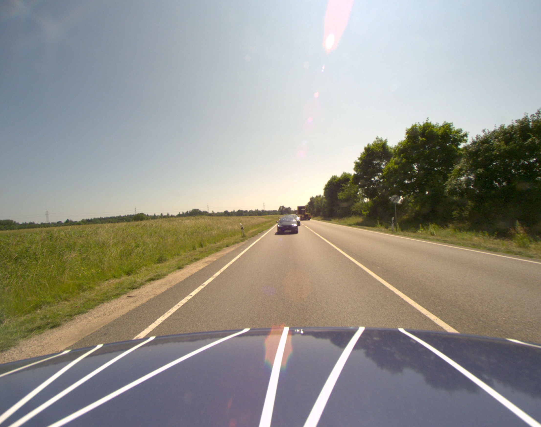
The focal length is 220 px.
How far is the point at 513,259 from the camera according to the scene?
639 centimetres

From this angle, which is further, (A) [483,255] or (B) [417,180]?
(B) [417,180]

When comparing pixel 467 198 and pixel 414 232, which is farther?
pixel 414 232

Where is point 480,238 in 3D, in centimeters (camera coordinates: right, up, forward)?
(954, -115, 935)

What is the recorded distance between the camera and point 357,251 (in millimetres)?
9015

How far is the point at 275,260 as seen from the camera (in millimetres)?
8078

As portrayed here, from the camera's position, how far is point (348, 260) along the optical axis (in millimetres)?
7424

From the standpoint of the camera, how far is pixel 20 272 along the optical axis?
6501 millimetres

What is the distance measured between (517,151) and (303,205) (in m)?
53.7

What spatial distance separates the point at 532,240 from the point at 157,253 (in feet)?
53.8

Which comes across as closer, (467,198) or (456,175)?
(467,198)

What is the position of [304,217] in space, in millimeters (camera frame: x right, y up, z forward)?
(8213, -1017, 51642)

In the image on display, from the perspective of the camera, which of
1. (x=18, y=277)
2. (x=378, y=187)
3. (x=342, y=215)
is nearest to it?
(x=18, y=277)

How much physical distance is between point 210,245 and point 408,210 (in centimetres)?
2095

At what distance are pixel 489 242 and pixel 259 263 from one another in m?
11.2

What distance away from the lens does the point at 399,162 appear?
21044 mm

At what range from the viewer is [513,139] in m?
11.6

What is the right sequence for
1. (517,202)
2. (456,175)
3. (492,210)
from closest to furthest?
(517,202) → (492,210) → (456,175)

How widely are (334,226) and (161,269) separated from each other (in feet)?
63.7

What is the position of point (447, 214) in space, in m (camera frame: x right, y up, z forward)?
(13.51, -0.10, 15.97)

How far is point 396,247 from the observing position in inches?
370

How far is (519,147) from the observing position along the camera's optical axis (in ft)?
36.9

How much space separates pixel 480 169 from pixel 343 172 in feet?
124
